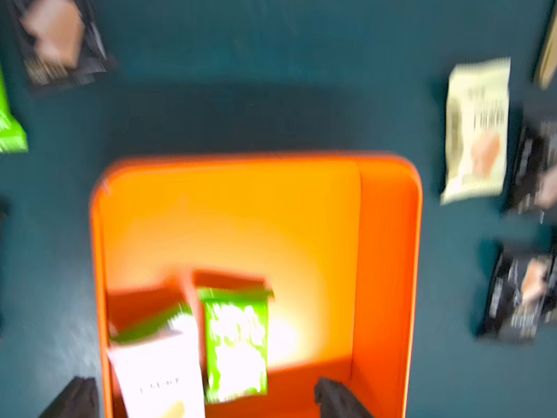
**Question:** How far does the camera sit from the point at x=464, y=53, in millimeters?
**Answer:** 291 millimeters or so.

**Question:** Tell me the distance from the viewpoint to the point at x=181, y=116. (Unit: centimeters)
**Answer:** Looks like 21.2 centimeters.

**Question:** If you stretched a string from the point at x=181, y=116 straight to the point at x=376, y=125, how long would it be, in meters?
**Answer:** Approximately 0.140 meters.

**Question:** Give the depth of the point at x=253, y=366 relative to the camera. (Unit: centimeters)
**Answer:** That's 23.8 centimeters.

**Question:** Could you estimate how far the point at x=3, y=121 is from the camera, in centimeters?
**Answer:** It's about 16.2 centimeters away.

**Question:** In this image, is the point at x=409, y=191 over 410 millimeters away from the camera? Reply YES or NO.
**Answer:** NO.

